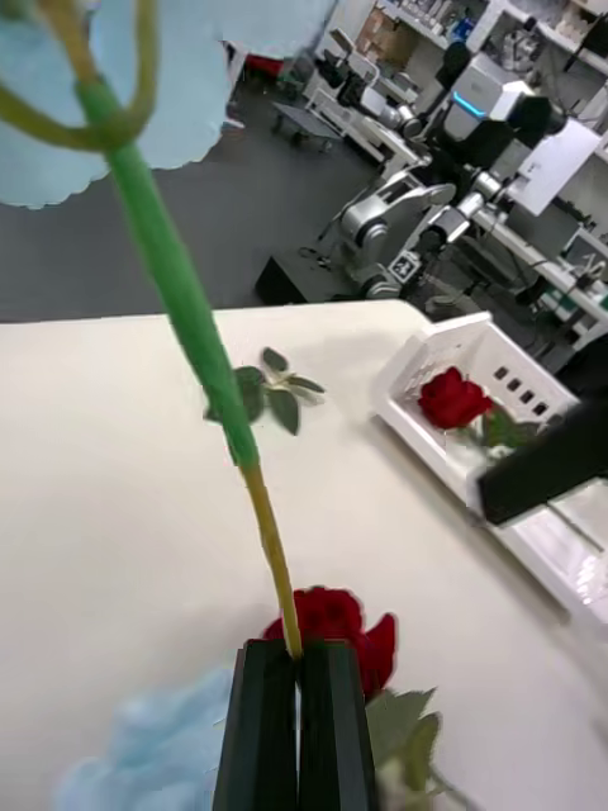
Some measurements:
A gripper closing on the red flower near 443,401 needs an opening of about 7 cm.
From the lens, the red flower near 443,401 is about 62 cm away.
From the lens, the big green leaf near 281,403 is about 52 cm away.
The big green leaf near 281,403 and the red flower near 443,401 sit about 22 cm from each other.
